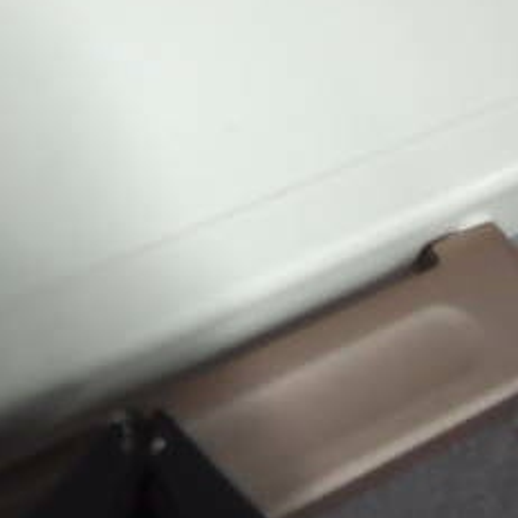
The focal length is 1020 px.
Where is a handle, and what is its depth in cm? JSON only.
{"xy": [395, 377], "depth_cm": 15.2}
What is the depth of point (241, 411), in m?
0.15
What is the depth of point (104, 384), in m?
0.14
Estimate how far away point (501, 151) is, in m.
0.16
